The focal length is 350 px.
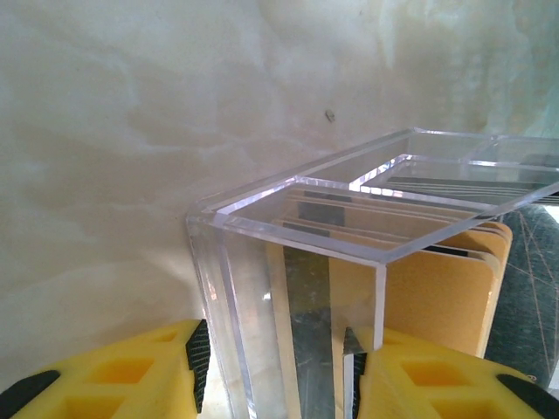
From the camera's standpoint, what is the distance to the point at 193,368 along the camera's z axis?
8.0 centimetres

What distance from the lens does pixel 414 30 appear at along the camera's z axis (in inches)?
4.61

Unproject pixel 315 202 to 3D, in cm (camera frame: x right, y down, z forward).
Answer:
(1.1, -0.3, 8.8)

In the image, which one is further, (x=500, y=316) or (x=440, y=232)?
(x=500, y=316)

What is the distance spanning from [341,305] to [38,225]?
6.3 cm

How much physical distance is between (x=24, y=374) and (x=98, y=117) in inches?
2.29

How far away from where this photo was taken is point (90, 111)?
0.220ft

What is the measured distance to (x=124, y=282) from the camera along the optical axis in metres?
0.082

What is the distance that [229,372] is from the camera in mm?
113

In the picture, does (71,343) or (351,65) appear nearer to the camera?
(71,343)

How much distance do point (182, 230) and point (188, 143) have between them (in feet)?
0.072

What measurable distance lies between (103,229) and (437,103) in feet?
0.428

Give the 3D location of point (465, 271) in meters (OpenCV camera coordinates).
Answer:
(0.041, 0.013, 0.073)

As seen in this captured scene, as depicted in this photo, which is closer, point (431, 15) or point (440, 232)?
point (440, 232)

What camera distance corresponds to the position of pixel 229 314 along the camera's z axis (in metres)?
0.104

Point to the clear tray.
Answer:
(288, 205)

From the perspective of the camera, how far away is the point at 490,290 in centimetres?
7.2

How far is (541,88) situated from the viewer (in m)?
0.199
